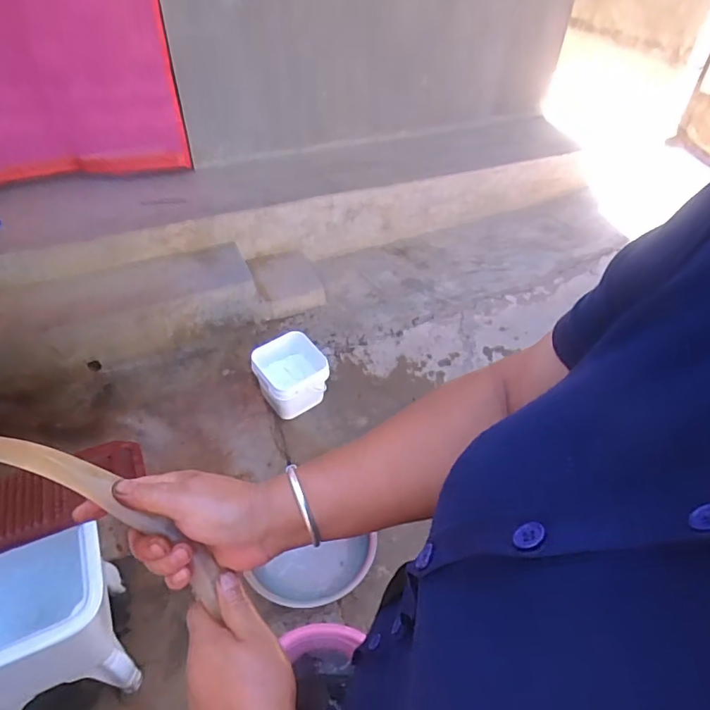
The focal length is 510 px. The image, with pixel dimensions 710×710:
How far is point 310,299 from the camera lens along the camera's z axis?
2069 mm

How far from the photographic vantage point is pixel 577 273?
2.201 metres

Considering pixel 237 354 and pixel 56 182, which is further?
pixel 56 182

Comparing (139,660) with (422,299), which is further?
(422,299)

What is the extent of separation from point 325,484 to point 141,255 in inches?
75.37

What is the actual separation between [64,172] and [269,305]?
106.9 centimetres

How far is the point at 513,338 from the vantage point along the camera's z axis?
6.510 ft

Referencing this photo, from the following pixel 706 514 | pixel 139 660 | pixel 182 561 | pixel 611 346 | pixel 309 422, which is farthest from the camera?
pixel 309 422

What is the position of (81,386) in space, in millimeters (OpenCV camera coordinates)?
(-1034, 118, 1914)

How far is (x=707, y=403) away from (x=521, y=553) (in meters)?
0.080

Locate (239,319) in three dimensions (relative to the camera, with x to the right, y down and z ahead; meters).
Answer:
(-0.459, -0.141, 2.007)

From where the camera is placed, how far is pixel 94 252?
1.942 meters

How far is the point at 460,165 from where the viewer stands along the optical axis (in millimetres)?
2686

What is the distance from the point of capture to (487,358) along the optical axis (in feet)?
6.290

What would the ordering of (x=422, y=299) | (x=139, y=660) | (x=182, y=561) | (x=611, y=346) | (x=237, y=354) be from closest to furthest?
(x=611, y=346), (x=182, y=561), (x=139, y=660), (x=237, y=354), (x=422, y=299)

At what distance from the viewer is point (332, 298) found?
207.1 centimetres

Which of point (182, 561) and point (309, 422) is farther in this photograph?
point (309, 422)

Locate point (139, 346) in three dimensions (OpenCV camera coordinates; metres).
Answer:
(-0.782, -0.032, 1.836)

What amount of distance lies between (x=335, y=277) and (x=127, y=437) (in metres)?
1.026

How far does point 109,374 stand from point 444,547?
77.07 inches

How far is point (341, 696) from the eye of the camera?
1028 millimetres

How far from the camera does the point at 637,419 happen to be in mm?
185

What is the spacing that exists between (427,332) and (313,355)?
20.21 inches
